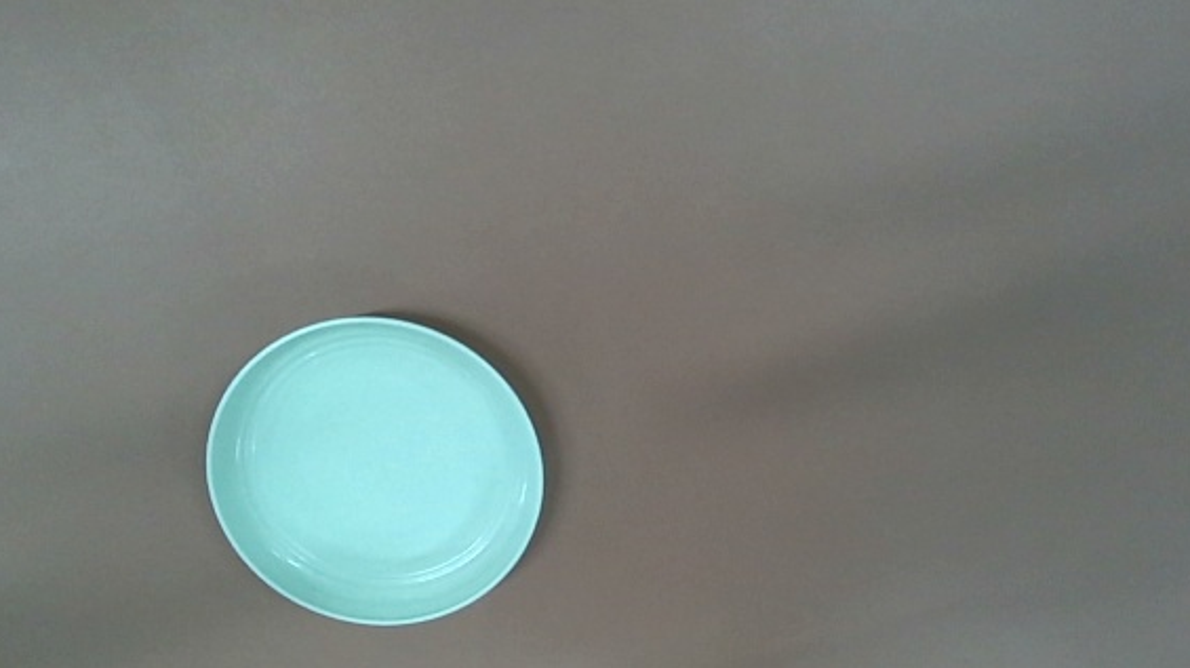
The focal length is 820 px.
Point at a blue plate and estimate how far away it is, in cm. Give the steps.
Location: (375, 456)
Edges: (207, 472), (542, 472)
Size in pixels = 542 − 207 = 335 px
Real size ≈ 19.7 cm
Distance from the camera = focal length × real size / size in pixels = 820 × 19.7 / 335 = 48.2 cm
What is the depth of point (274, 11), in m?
0.414
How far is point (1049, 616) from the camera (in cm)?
55.5
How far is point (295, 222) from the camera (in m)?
0.451
